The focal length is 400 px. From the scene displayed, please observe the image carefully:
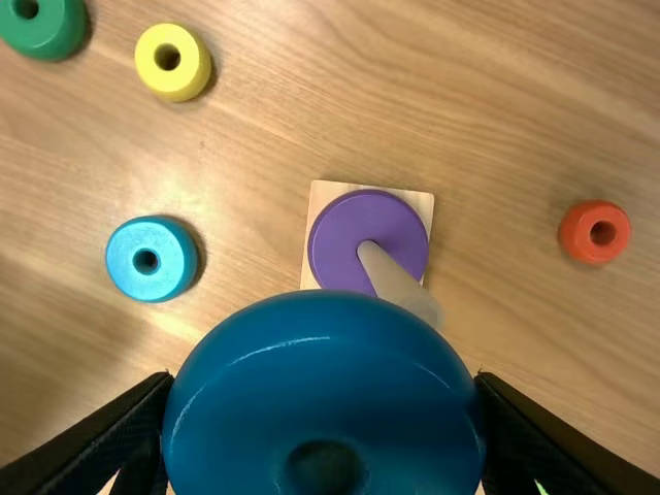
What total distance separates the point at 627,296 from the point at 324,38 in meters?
0.288

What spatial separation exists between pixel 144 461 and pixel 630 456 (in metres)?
0.386

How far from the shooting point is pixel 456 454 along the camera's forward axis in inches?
3.03

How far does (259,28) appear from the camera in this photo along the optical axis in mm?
272

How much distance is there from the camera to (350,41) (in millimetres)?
272

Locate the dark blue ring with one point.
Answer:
[324,361]

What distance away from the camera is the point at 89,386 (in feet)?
1.020

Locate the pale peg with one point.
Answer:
[398, 281]

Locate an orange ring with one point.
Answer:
[595, 231]

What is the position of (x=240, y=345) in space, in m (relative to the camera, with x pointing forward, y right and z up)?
(0.074, -0.015, -0.018)

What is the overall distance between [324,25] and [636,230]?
0.266m

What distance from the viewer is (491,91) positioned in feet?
0.901

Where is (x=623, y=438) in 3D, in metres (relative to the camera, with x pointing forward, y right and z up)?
(0.308, 0.233, -0.148)

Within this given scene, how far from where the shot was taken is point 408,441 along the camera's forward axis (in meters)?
0.076

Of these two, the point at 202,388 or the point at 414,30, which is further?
the point at 414,30

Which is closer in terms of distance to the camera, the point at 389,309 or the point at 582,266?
the point at 389,309

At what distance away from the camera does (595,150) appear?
27.9 cm

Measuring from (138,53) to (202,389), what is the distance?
259mm

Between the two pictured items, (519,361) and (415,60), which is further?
(519,361)

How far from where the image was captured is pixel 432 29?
270mm
